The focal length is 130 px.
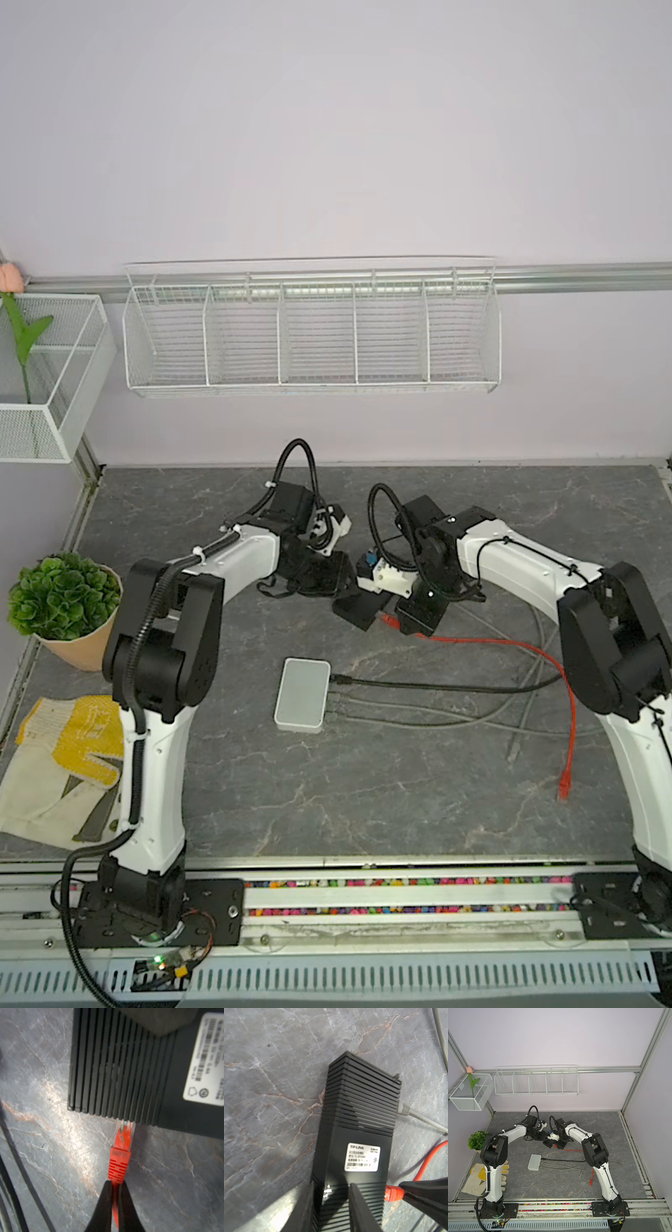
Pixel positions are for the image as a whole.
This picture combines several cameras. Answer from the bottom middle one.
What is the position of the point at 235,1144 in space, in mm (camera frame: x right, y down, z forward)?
(-65, 15, 81)

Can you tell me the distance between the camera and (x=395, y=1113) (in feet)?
0.395

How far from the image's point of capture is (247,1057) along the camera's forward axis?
0.269 ft

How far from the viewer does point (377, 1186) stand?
0.372 feet

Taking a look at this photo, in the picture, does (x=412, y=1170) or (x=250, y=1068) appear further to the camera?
(x=412, y=1170)

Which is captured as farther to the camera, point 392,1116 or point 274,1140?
point 392,1116

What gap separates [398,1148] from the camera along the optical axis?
17.3 centimetres

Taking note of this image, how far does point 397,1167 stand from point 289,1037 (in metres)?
0.181

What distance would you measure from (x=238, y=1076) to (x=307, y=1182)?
0.295 ft

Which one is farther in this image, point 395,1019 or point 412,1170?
point 412,1170

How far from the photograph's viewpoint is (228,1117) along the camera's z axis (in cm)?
7.8

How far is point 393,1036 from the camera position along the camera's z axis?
16.0 centimetres

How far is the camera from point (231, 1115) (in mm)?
79

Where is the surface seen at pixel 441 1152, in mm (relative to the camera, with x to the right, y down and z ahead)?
(189, 54, 242)

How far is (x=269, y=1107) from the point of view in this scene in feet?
0.297

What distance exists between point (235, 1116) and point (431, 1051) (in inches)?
10.53

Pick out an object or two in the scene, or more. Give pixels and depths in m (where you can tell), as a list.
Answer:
- grey cable [403,1109]
- black ribbed switch [357,1116]: 0.100 m
- plug [393,1194]: 0.139 m

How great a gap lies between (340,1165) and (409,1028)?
0.192m
